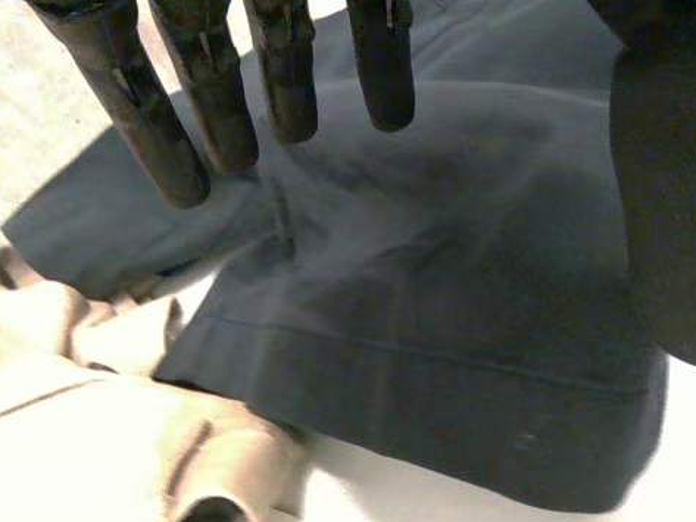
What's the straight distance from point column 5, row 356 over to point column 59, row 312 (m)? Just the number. 0.056
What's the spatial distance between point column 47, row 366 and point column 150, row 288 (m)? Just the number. 0.121
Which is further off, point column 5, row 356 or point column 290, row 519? point column 5, row 356
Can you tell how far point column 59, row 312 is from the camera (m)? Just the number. 0.346
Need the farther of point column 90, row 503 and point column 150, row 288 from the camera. point column 150, row 288
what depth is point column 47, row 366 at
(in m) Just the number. 0.278
